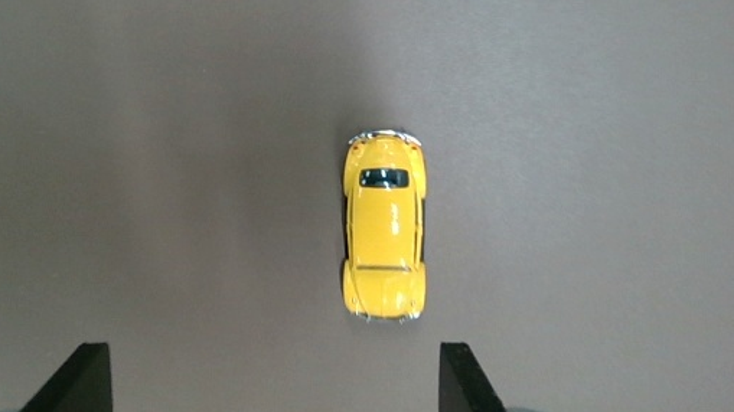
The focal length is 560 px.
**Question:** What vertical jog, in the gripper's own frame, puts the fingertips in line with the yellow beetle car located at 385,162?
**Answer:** 0.04 m up.

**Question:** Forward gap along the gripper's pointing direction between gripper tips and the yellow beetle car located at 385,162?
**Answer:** ~0.15 m.

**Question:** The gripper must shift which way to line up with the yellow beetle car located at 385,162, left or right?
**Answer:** Right.

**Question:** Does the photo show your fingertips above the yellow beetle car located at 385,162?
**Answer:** No.

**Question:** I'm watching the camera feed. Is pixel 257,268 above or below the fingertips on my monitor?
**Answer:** Above.

